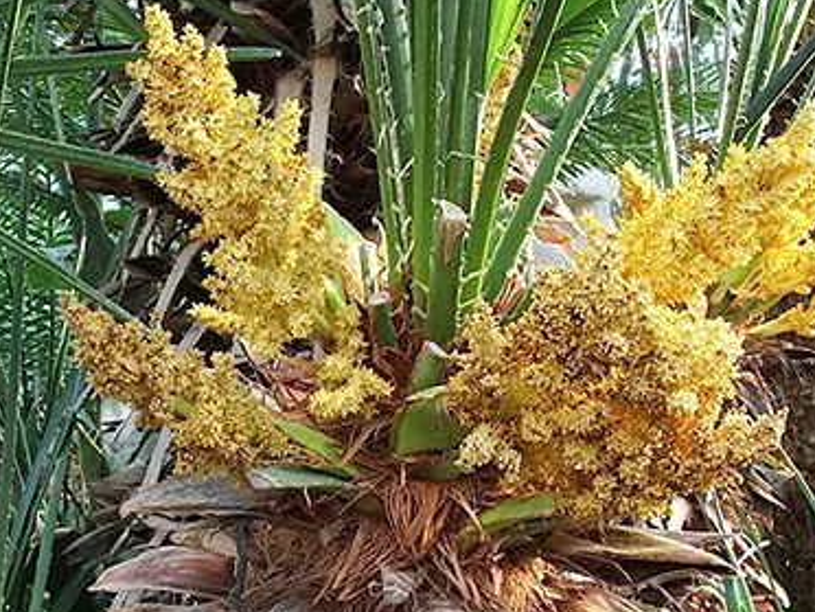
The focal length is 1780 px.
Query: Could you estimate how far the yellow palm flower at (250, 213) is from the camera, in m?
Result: Its depth is about 0.878 m.
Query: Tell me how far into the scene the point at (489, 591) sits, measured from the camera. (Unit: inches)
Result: I'd say 36.2 in.
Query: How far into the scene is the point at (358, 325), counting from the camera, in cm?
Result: Its depth is about 91.8 cm.
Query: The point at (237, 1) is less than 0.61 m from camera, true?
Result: no
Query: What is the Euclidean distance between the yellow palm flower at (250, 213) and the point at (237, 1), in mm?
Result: Just about 406 mm.
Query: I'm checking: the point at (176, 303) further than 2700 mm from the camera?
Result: no
